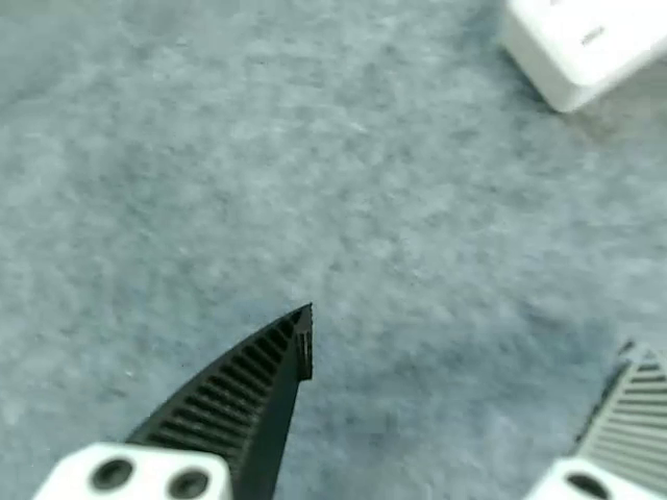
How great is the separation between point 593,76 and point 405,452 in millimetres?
105

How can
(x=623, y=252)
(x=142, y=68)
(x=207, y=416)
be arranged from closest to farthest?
1. (x=207, y=416)
2. (x=623, y=252)
3. (x=142, y=68)

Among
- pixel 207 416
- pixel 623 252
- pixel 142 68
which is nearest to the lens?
pixel 207 416

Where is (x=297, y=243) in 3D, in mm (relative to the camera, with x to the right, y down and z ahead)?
(-11, -2, 142)

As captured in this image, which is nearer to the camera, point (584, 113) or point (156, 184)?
point (584, 113)

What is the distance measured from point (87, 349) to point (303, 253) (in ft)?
0.283

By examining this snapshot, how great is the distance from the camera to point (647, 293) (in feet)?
0.377

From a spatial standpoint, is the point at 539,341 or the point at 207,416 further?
the point at 539,341

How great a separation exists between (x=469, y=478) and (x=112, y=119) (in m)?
0.162

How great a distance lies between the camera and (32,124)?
0.587ft

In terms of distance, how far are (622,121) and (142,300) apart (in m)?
0.151

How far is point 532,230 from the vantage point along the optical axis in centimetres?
12.4

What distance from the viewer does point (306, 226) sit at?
0.466 ft

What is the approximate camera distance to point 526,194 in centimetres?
12.5

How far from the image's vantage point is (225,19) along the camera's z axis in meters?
0.156

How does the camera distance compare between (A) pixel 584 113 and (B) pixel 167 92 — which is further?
(B) pixel 167 92

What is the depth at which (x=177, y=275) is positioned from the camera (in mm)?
154

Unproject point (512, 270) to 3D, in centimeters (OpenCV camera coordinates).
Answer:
(4.8, 0.5, 12.5)

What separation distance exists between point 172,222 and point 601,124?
12.9 centimetres

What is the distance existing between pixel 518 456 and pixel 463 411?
17 mm

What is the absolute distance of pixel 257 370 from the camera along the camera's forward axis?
10.3cm

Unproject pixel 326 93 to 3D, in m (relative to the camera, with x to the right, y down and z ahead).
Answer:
(-0.002, -0.048, 0.143)

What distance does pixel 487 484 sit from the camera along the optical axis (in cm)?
12.2
